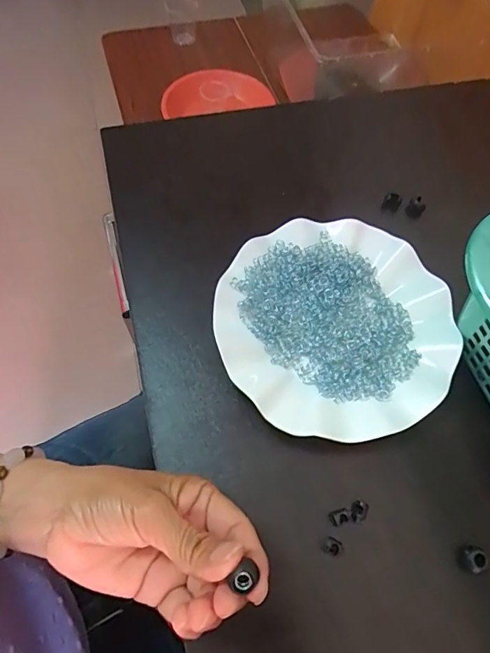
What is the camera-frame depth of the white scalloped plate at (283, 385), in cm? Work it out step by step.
Opposite edges: (213, 333), (460, 333)
True span across the view ≈ 19.5 cm
Span in the image = 460 - 213 = 247 px
Focal length ≈ 430 px
Depth = focal length * true span / span in the image = 430 * 19.5 / 247 = 33.9 cm
